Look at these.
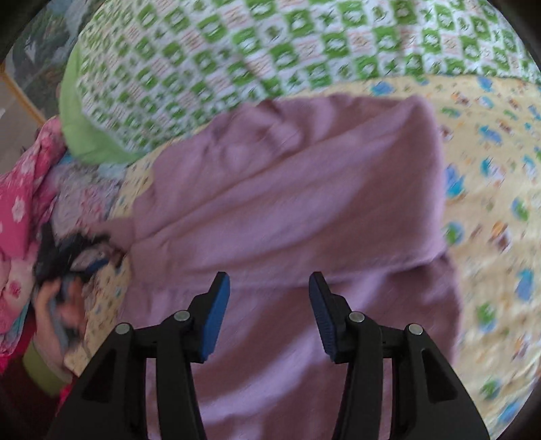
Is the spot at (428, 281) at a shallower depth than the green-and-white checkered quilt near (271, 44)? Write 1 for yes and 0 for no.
1
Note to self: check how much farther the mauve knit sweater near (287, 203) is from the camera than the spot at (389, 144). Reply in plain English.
I'd say 0.055 m.
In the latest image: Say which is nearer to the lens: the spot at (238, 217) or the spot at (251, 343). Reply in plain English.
The spot at (251, 343) is nearer.
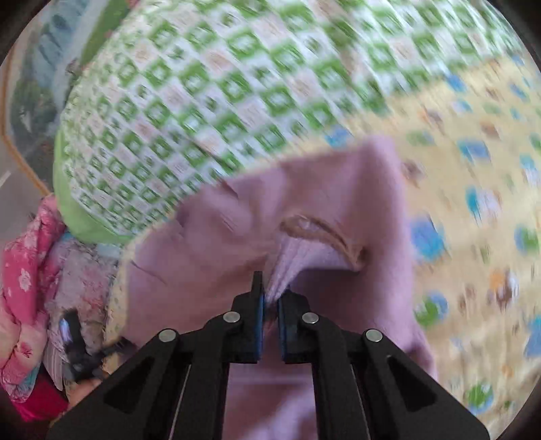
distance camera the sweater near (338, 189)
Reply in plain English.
Roughly 0.183 m.
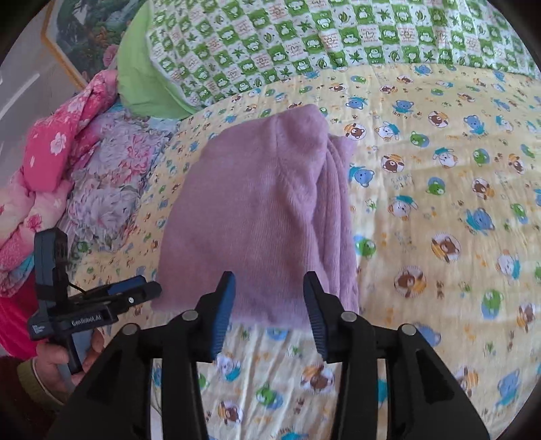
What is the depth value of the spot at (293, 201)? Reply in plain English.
Around 0.172 m.
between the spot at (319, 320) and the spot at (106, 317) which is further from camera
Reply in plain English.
Looks like the spot at (106, 317).
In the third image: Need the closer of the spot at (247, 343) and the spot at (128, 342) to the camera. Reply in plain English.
Pretty sure it's the spot at (128, 342).
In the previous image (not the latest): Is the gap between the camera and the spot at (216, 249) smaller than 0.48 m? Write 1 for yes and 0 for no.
1
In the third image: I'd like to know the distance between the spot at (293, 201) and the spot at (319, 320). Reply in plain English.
They're about 0.108 m apart.
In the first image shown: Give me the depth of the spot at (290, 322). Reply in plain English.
Roughly 0.173 m from the viewpoint.
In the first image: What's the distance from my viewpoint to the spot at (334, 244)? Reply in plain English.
I'd estimate 0.182 m.
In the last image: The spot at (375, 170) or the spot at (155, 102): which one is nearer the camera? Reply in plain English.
The spot at (375, 170) is nearer.
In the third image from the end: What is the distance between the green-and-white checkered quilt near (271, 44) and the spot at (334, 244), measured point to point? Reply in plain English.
~0.285 m
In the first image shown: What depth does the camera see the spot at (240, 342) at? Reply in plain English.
That's 0.186 m.
